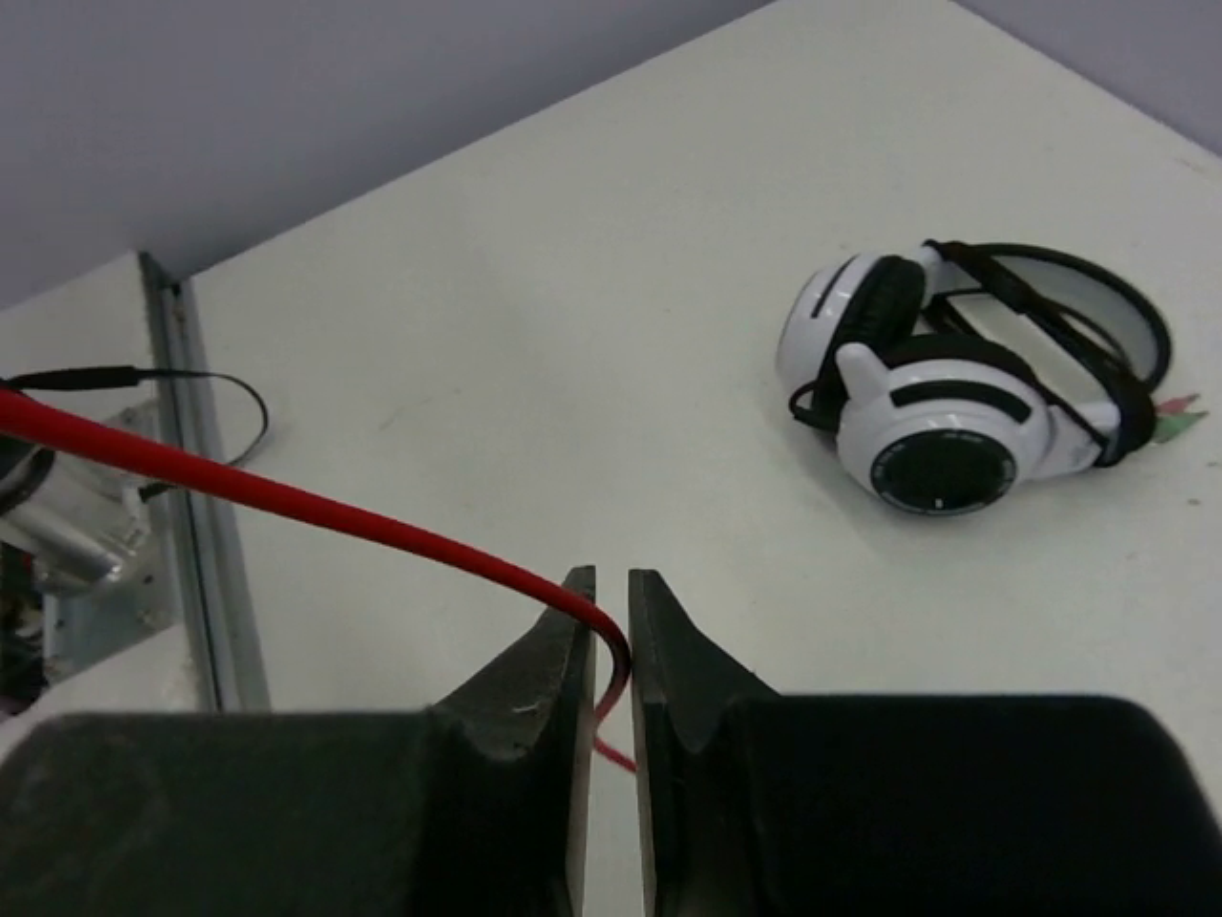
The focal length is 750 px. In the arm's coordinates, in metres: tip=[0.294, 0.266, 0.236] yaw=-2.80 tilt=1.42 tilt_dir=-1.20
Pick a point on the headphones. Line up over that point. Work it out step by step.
Headphones: at (944, 419)
Going straight down, the gripper lands at: (709, 793)
Error right in the picture ≈ 0.123 m
Error up in the picture ≈ 0.137 m
Picture right, in the arm's axes = (cos(yaw), sin(yaw)) = (cos(-2.80), sin(-2.80)) = (-0.942, -0.335)
Picture up, in the arm's axes = (-sin(yaw), cos(yaw)) = (0.335, -0.942)
Move = error right × picture right + error up × picture up = 0.123 × (-0.942, -0.335) + 0.137 × (0.335, -0.942) = (-0.070, -0.170) m
Goal = tip + move = (0.294, 0.266) + (-0.070, -0.170) = (0.224, 0.096) m
Length of the move = √((-0.070)² + (-0.170)²) = 0.184 m
Lined up before the move (within 0.02 m)? 0.184 ≥ 0.02, so no
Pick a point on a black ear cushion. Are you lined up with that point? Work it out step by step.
Black ear cushion: at (881, 316)
Going straight down, the gripper lands at: (709, 793)
Error right in the picture ≈ 0.106 m
Error up in the picture ≈ 0.196 m
Picture right, in the arm's axes = (cos(yaw), sin(yaw)) = (cos(-2.80), sin(-2.80)) = (-0.942, -0.335)
Picture up, in the arm's axes = (-sin(yaw), cos(yaw)) = (0.335, -0.942)
Move = error right × picture right + error up × picture up = 0.106 × (-0.942, -0.335) + 0.196 × (0.335, -0.942) = (-0.034, -0.220) m
Goal = tip + move = (0.294, 0.266) + (-0.034, -0.220) = (0.260, 0.046) m
Length of the move = √((-0.034)² + (-0.220)²) = 0.223 m
Lined up (within 0.02 m)? 0.223 ≥ 0.02, so no
